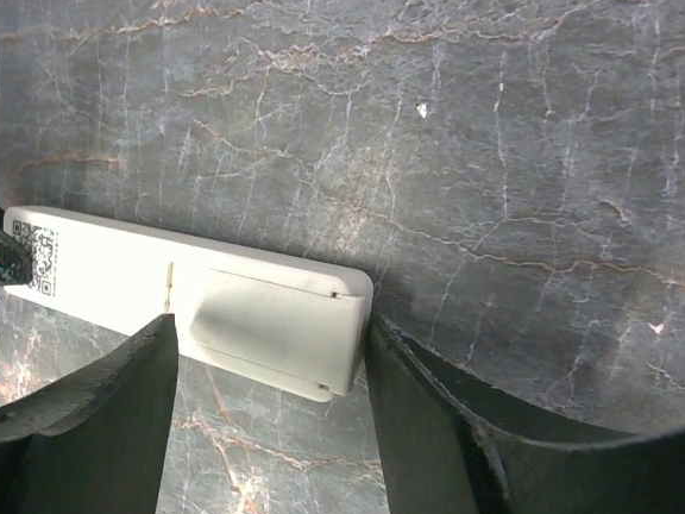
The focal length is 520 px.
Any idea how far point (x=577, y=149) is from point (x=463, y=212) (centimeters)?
around 3.0 centimeters
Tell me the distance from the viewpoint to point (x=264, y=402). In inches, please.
around 6.7 inches
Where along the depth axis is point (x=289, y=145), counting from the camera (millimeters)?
around 161 millimeters
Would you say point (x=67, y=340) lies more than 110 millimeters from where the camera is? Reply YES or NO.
YES
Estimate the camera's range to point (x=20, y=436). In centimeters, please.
around 5.7 centimeters
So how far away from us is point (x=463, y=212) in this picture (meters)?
around 0.144 meters
